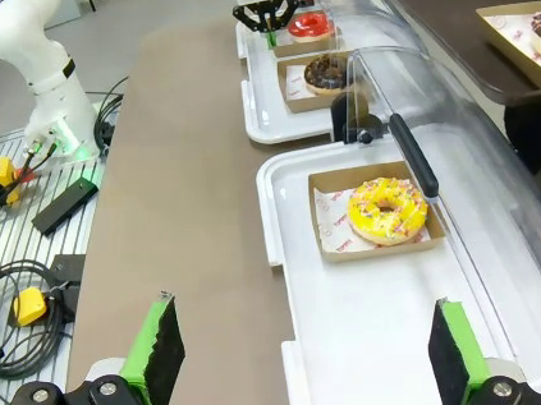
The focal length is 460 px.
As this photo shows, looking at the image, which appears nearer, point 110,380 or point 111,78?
point 110,380

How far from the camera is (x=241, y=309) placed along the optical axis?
514mm

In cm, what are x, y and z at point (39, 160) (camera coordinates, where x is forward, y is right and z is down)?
(97.9, -53.5, -9.3)

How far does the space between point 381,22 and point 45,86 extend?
71.4cm

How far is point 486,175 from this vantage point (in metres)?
0.356

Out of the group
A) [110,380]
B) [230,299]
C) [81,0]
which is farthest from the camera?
[81,0]

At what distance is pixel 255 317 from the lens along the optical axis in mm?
502

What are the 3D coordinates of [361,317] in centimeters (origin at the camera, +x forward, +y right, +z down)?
(47.1, 9.4, 12.1)

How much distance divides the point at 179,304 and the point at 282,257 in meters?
0.133

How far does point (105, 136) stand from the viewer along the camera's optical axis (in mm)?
1006

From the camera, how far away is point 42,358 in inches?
25.91

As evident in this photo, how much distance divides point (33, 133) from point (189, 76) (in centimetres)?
41.4

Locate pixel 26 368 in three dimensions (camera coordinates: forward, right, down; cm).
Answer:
(64.6, -39.4, 27.1)

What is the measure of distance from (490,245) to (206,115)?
1.867 feet

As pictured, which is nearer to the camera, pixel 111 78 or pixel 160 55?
pixel 160 55

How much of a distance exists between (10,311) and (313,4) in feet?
2.880

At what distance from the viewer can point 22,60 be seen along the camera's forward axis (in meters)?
0.826

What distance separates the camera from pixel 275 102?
75.8 cm

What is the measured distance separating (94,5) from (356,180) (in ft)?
13.385

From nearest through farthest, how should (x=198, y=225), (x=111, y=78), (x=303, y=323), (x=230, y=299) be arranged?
(x=303, y=323) → (x=230, y=299) → (x=198, y=225) → (x=111, y=78)

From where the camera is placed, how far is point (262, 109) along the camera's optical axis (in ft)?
2.455

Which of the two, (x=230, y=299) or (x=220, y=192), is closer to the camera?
(x=230, y=299)

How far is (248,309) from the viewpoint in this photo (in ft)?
1.679
